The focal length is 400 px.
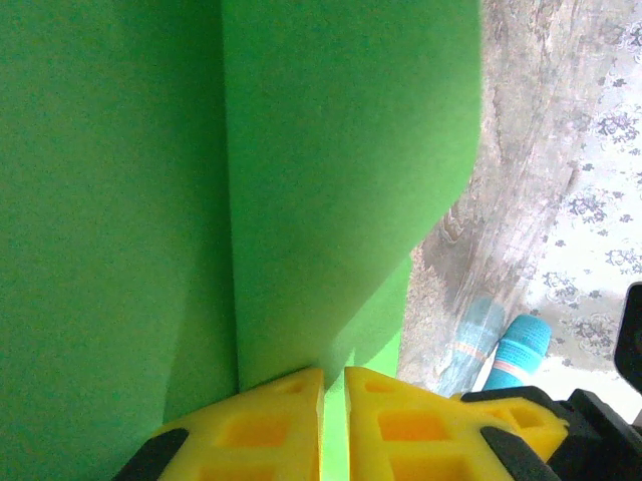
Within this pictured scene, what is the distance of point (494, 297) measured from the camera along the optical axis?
305 millimetres

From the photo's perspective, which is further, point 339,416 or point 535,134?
point 535,134

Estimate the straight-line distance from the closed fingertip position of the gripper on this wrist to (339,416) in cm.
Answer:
1.3

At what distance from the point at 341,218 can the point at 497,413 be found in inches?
4.80

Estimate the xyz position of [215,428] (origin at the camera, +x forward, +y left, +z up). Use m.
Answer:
(0.064, 0.018, -0.030)

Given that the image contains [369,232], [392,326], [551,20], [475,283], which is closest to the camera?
[369,232]

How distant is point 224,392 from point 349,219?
0.04 m

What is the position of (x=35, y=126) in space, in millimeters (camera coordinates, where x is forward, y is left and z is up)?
(38, 28, 11)

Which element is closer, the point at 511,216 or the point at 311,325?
the point at 311,325

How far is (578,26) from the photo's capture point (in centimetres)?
23.7

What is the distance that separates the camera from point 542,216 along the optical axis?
0.39 meters

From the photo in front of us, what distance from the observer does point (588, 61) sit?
12.23 inches

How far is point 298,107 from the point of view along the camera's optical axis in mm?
64

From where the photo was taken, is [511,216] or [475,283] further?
[511,216]

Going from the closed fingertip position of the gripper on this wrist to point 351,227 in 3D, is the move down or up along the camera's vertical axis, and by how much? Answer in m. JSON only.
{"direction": "up", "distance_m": 0.038}

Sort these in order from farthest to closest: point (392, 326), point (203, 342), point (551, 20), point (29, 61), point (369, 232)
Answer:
point (551, 20) → point (392, 326) → point (369, 232) → point (203, 342) → point (29, 61)

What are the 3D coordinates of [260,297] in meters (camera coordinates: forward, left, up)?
(0.072, 0.012, -0.010)

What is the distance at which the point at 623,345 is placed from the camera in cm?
14.9

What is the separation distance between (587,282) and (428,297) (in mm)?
514

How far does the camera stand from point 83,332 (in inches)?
1.92

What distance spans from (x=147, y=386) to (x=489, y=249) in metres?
0.21

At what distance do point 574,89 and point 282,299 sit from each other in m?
0.33

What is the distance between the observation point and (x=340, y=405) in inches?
3.96

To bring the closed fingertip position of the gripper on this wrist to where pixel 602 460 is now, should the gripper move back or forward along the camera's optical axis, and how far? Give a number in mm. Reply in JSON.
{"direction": "forward", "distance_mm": 57}

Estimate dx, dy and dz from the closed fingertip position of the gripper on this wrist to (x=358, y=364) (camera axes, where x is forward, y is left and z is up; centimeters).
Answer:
(1.3, -0.8, 0.2)

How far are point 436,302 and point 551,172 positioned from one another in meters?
0.24

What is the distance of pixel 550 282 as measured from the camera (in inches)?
23.01
